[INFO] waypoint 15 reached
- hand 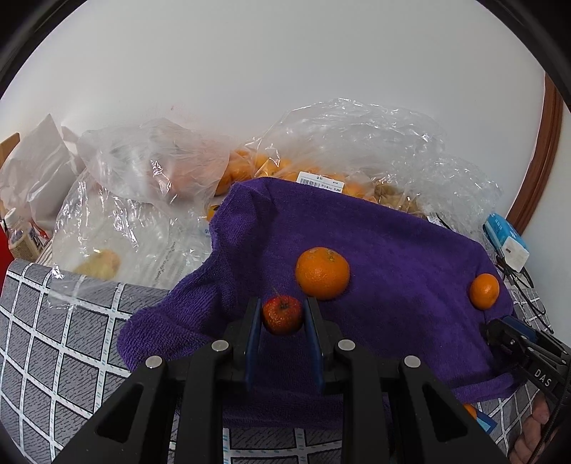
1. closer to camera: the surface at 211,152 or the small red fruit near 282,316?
the small red fruit near 282,316
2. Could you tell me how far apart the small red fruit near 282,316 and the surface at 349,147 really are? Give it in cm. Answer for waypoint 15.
26.8 cm
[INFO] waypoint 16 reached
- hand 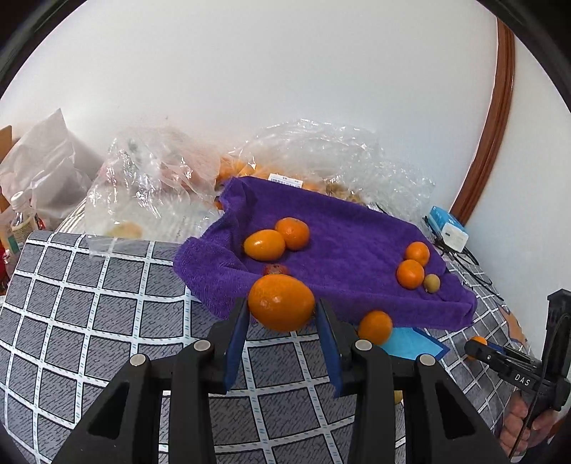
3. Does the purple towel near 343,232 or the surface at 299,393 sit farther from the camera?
the purple towel near 343,232
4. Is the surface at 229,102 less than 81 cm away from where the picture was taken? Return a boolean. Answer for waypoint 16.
true
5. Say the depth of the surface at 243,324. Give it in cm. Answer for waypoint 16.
9.9 cm
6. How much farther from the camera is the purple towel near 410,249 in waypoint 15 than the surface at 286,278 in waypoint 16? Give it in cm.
11.5 cm
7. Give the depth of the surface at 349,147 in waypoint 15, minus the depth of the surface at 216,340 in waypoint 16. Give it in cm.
20.2 cm
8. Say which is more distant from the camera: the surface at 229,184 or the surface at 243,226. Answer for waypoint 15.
the surface at 229,184
